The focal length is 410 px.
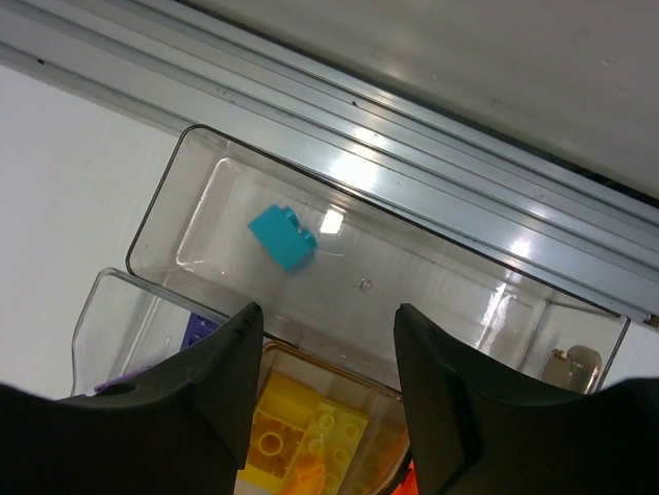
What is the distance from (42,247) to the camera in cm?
24.6

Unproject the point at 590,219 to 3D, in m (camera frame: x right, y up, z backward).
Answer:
(0.175, 0.019, -0.270)

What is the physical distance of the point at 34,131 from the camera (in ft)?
0.81

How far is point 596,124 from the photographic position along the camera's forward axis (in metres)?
0.25

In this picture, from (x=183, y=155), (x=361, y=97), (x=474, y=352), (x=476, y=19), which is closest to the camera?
(x=474, y=352)

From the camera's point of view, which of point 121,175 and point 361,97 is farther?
point 361,97

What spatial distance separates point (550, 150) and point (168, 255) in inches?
10.51

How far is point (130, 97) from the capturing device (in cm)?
25.4

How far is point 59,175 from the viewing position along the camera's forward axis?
24.7cm

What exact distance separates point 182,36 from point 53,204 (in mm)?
133

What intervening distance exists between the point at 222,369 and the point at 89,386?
0.680 feet

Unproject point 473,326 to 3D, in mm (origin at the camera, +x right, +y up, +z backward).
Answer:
(88, -49, -250)

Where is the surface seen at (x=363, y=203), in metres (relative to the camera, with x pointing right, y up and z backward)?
(0.021, 0.027, -0.252)

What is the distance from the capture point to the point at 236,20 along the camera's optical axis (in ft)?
0.91

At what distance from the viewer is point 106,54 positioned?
25.7 cm

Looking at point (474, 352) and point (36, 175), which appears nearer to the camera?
point (474, 352)

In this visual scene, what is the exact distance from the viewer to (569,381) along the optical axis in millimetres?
208

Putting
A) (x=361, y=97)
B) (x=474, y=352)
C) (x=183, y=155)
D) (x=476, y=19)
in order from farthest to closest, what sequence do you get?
(x=361, y=97) > (x=183, y=155) > (x=476, y=19) > (x=474, y=352)

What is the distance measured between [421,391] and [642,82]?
21.1 cm

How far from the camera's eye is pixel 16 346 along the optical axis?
0.24m

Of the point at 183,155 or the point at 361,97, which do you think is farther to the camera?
the point at 361,97

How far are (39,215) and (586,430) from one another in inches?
11.44

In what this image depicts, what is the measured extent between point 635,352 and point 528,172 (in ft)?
0.44
